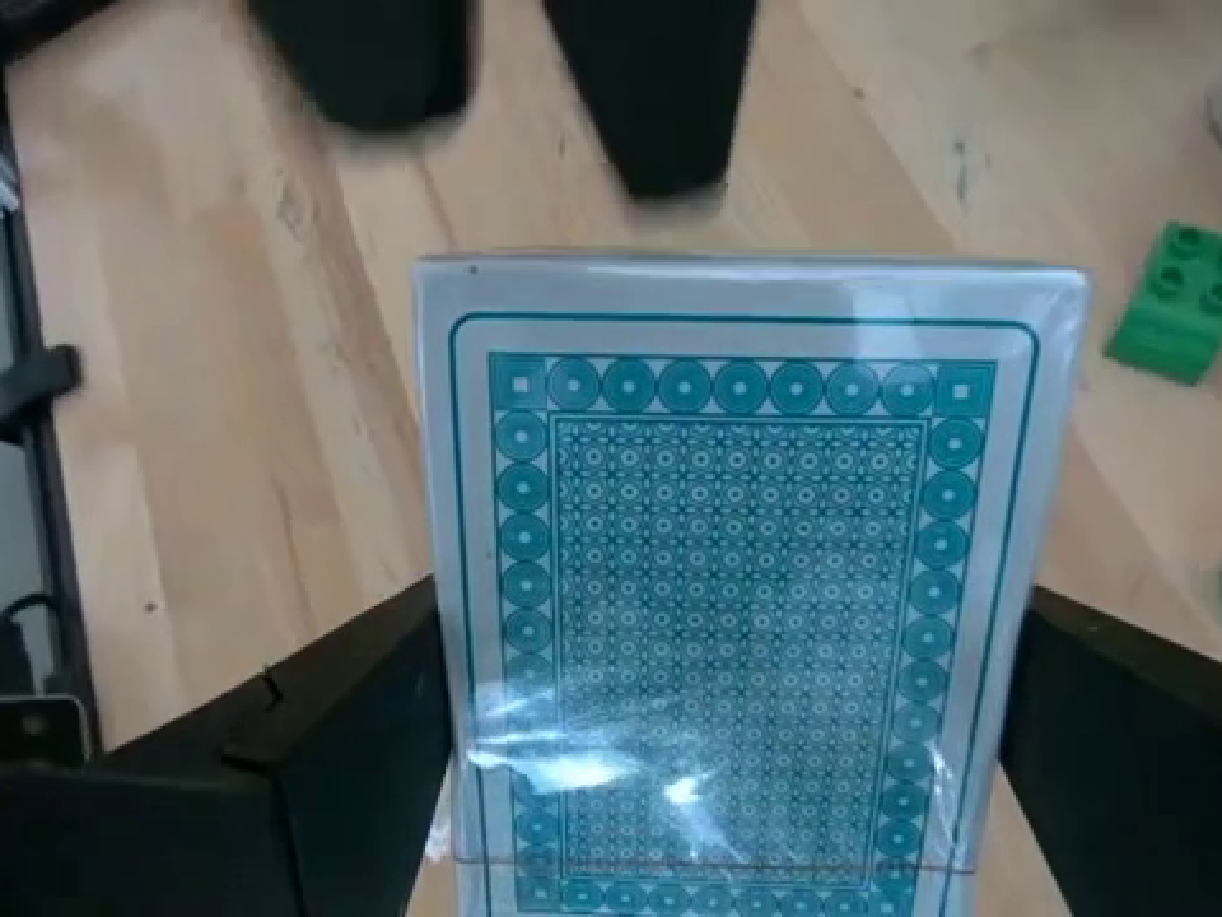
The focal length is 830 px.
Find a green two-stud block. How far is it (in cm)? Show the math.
Location: (1192, 296)
Edge pixels: (1155, 372), (1219, 236)
Size in pixels = sqrt((1219 - 1155)^2 + (372 - 236)^2) = 150 px
Physical size: about 5.0 cm
Distance from the camera = focal length * physical size / size in pixels = 830 * 5.0 / 150 = 27.7 cm
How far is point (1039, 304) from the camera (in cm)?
7.8
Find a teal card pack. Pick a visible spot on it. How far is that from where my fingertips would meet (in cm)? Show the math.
Where the fingertips would meet: at (712, 606), depth: about 10.9 cm
Teal card pack: at (744, 434), depth: about 8.4 cm
Forward = object depth - fingertip depth = 8.4 - 10.9 = -2.5 cm
Right of the fingertips: about 0.1 cm
Down from the fingertips: about -2.2 cm
Distance = sqrt(forward^2 + right^2 + down^2) = sqrt((-2.5)^2 + 0.1^2 + (-2.2)^2) = 3.3 cm
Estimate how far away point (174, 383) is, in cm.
40.2
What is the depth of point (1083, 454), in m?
0.29
